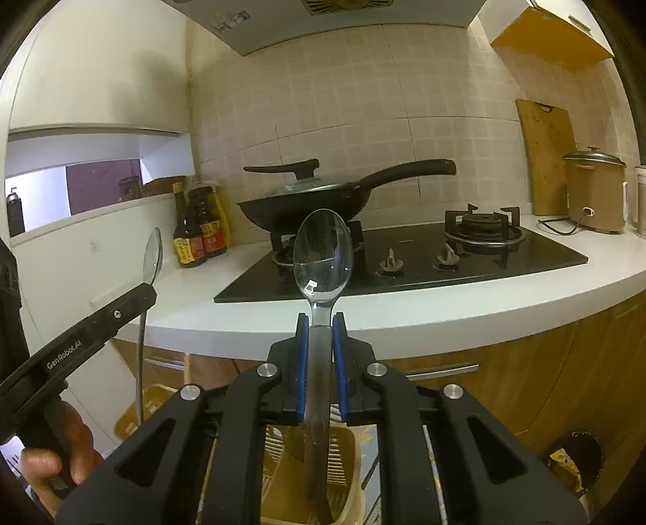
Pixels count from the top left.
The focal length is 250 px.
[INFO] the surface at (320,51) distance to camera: 65 cm
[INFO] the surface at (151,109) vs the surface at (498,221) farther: the surface at (151,109)
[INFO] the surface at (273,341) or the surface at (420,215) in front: the surface at (273,341)
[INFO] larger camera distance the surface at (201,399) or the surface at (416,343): the surface at (416,343)
